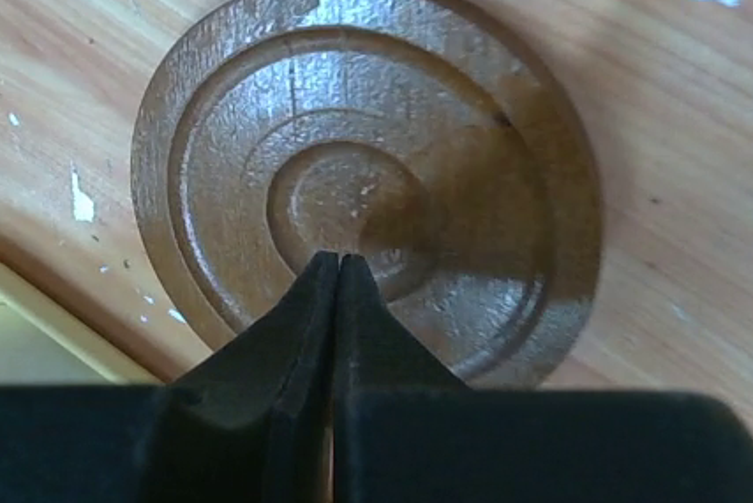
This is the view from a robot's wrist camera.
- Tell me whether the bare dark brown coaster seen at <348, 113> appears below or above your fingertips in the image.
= above
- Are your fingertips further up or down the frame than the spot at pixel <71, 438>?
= up
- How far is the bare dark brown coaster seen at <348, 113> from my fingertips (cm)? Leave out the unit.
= 3.4
